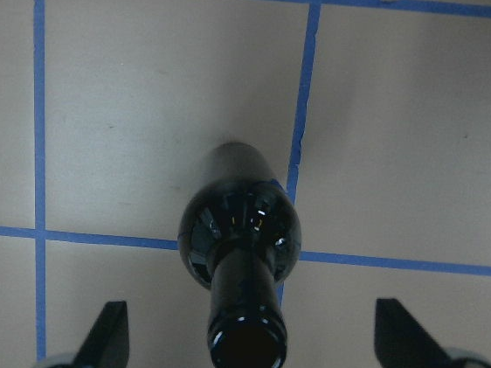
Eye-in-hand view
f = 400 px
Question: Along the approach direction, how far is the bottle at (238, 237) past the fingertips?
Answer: ~5 centimeters

